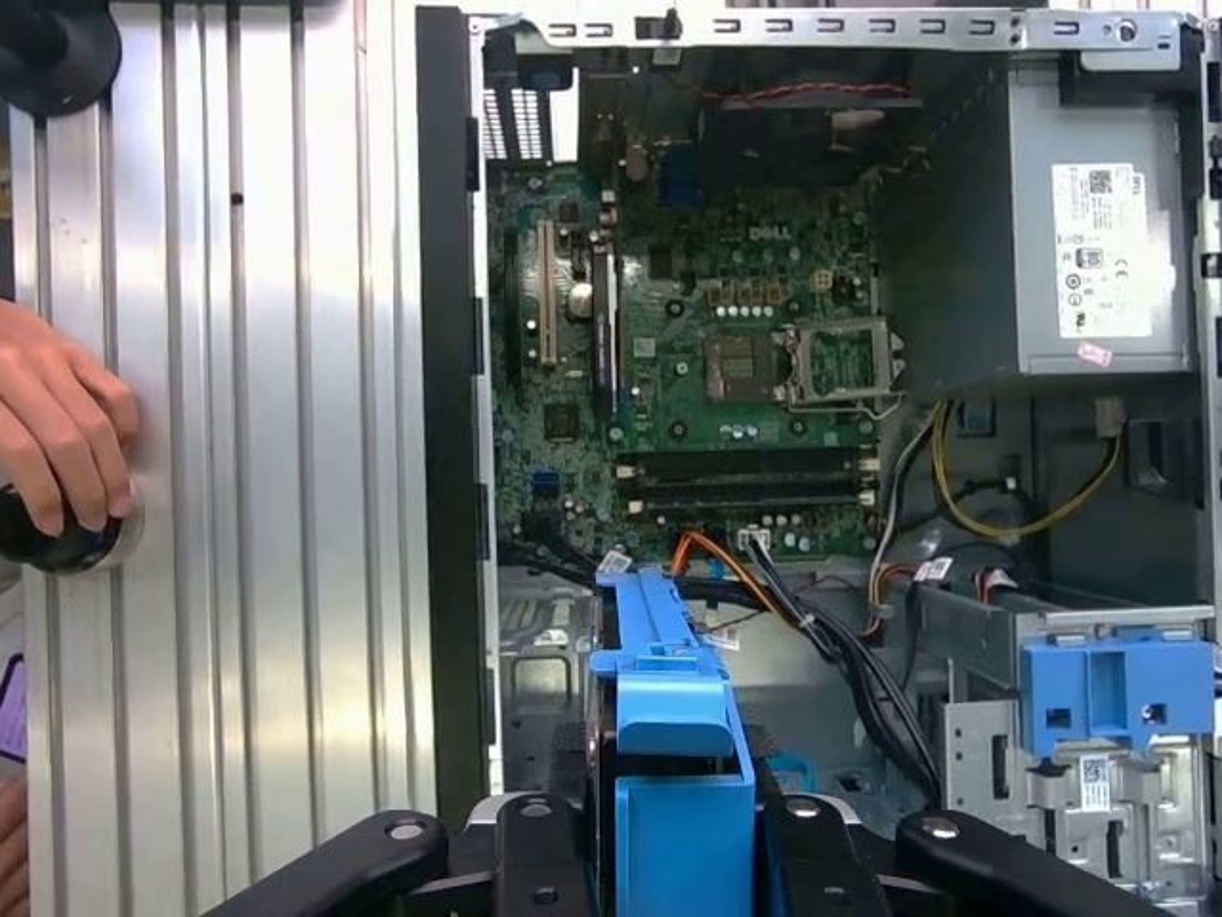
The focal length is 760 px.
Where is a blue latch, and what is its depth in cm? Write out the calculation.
Location: (1135, 686)
Opposite edges: (1113, 636), (1121, 742)
Size in the image = sqrt((1121 - 1113)**2 + (742 - 636)**2) = 106 px
Physical size ~ 4.5 cm
Depth = focal length * physical size / size in the image = 760 * 4.5 / 106 = 32.3 cm
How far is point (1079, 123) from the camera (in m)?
0.335
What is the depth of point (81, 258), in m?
0.470
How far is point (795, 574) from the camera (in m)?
0.480
